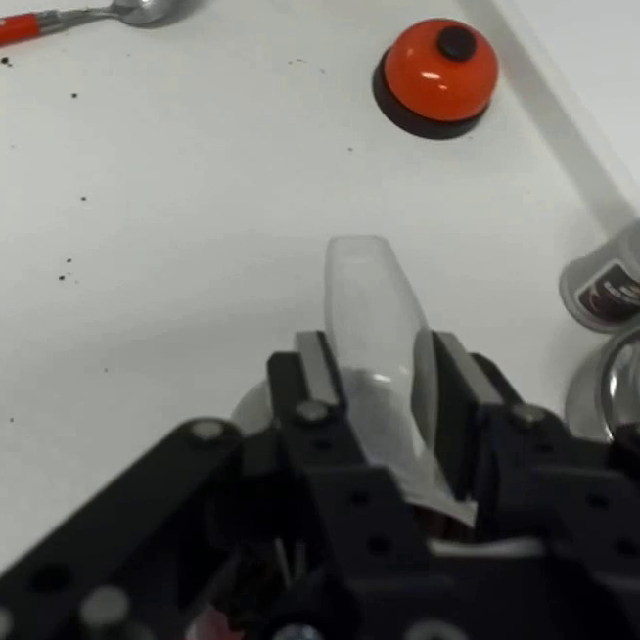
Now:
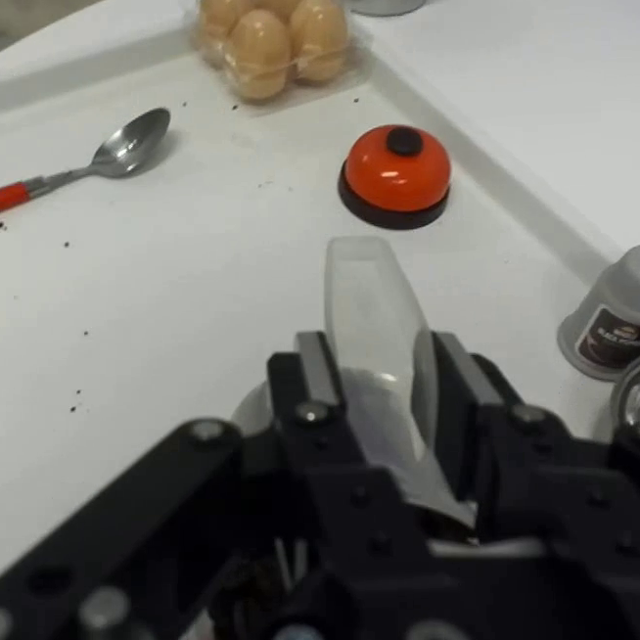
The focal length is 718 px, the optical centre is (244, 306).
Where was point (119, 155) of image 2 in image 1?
[145, 0]
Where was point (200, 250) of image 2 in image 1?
[215, 125]
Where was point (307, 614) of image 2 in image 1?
on the gripper
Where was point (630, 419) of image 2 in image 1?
[614, 380]
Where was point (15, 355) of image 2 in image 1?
[8, 210]
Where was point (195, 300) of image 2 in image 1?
[202, 181]
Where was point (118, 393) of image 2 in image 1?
[112, 268]
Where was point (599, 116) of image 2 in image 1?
out of view
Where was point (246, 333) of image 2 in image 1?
[250, 225]
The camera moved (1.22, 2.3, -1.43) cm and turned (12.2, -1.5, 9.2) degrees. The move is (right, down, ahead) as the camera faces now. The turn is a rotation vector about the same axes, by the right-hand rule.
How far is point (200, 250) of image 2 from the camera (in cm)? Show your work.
Same point in image 1: (215, 125)
Lens distortion: small
Corrected for the turn = (215, 125) rotated by (-12.2, 1.5, -9.2) degrees = (219, 286)
Disparity in y = 286 − 250 = 36 px
Pixels from centre = 286 − 306 = -20 px
Depth = (focal length × move down − pixels from centre × move ahead) ÷ disparity = (718 × 2.3 − (-20) × (-1.43)) ÷ 36 = (1651.4 − 28.6) ÷ 36 = 1622.8 ÷ 36 = 45.1 cm
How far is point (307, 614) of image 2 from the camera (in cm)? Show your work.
Same point in image 1: it moves with the camera, so can't triangulate
Depth ≈ 8.7 cm
